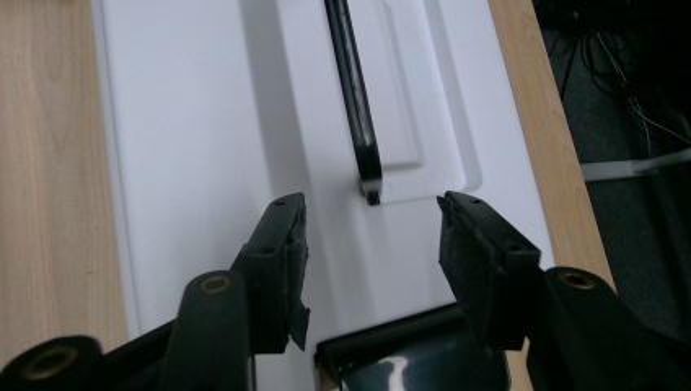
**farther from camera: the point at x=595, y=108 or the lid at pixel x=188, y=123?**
point at x=595, y=108

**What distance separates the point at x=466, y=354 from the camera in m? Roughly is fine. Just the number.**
0.13

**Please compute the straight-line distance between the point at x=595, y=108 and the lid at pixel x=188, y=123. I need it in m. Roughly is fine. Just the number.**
1.62

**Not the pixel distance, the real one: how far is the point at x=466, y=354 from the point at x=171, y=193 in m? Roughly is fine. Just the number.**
0.21

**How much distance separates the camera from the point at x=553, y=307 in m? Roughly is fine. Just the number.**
0.06

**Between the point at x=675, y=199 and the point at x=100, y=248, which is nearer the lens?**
point at x=100, y=248

